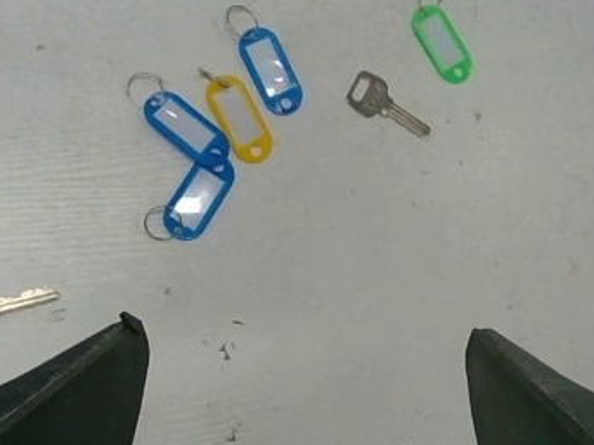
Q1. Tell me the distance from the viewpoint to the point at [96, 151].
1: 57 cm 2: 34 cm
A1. 2

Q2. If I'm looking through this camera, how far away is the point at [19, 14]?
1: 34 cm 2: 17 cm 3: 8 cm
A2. 1

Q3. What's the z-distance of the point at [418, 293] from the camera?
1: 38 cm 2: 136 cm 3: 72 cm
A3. 1

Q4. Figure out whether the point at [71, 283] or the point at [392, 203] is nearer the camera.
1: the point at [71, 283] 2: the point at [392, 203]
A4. 1

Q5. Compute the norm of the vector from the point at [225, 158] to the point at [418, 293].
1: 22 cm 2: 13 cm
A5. 2

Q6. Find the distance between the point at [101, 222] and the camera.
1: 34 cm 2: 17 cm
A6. 1

